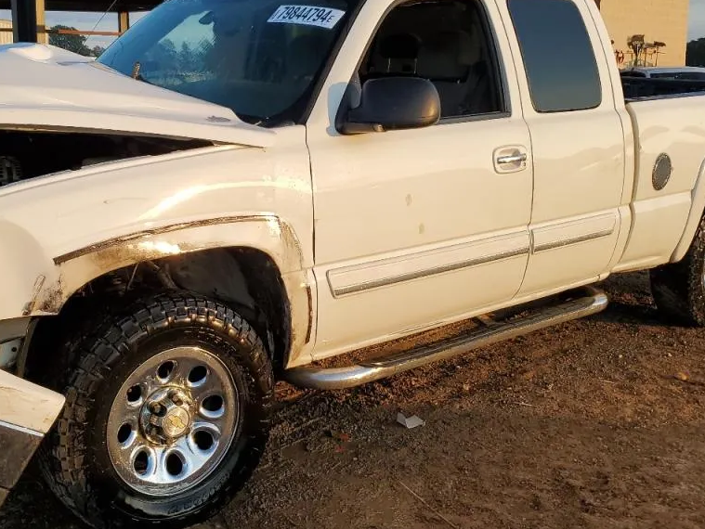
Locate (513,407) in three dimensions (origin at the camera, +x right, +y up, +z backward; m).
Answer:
(0.78, -0.70, -4.56)

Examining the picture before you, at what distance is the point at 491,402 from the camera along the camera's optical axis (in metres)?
4.62

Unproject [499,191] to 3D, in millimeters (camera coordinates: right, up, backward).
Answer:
(653, 329, -4145)

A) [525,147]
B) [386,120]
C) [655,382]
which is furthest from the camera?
[655,382]

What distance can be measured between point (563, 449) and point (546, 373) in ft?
3.32

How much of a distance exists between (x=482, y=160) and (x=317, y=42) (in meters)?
0.91

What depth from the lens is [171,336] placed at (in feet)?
9.98

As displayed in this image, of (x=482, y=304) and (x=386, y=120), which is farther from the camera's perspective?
(x=482, y=304)

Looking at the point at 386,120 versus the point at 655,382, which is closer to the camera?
the point at 386,120

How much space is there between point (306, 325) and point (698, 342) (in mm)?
3217

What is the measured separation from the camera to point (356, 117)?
137 inches

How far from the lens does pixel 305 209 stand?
337 cm

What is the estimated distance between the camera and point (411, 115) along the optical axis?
342cm

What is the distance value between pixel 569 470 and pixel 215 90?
2190mm

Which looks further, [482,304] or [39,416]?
[482,304]

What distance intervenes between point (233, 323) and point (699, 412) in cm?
260

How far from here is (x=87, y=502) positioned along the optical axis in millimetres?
2944

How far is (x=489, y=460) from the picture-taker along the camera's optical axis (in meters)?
3.95

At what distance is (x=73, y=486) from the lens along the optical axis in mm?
2893

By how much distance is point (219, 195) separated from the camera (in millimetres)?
3106

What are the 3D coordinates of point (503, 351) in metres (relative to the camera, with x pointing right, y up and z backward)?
(0.88, -0.51, -5.44)

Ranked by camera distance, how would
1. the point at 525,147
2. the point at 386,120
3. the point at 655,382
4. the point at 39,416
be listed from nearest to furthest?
the point at 39,416
the point at 386,120
the point at 525,147
the point at 655,382

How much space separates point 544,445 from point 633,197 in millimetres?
1584
